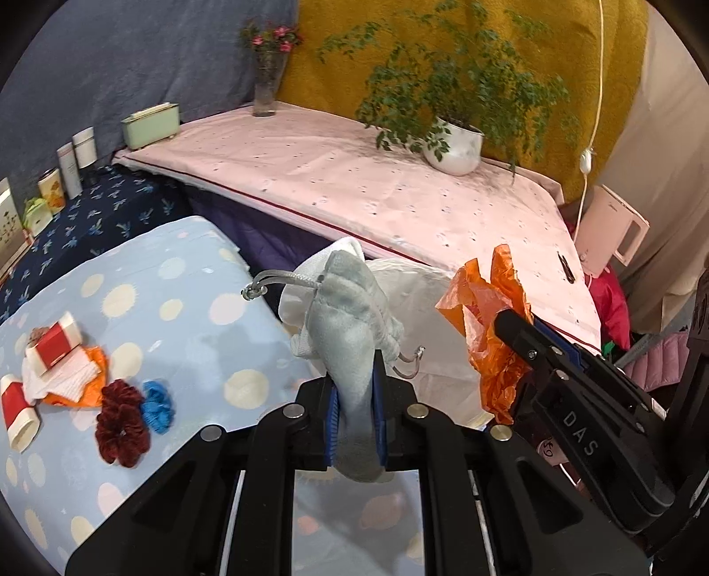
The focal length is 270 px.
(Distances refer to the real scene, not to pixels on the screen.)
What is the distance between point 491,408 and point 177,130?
104.2cm

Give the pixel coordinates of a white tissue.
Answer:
(75,372)

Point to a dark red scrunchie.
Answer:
(120, 426)

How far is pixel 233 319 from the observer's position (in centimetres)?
29.7

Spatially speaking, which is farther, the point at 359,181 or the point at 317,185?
the point at 359,181

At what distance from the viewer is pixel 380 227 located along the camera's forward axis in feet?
1.32

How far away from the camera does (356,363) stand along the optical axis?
10.0 centimetres

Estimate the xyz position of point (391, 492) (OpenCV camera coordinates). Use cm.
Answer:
(3.2, 18.5, 19.4)

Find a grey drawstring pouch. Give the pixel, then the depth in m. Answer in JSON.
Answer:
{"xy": [350, 319], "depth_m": 0.104}

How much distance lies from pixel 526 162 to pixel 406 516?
98.2cm

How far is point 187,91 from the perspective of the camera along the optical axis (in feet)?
2.25

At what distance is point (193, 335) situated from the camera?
0.890 ft

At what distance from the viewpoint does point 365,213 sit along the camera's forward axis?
0.42 meters

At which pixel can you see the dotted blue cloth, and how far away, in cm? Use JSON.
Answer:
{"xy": [186, 319], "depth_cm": 28.3}

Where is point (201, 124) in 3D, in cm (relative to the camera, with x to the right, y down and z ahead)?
(-55.9, -59.2, 74.0)

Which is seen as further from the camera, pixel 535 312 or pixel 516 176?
pixel 516 176

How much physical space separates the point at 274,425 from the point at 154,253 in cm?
41.9

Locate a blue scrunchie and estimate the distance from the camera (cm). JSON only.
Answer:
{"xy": [156, 406], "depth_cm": 19.1}

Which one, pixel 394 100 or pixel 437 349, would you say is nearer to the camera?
pixel 437 349

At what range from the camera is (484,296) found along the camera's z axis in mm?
167

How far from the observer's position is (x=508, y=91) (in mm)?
546

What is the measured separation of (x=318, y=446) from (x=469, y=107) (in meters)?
0.81
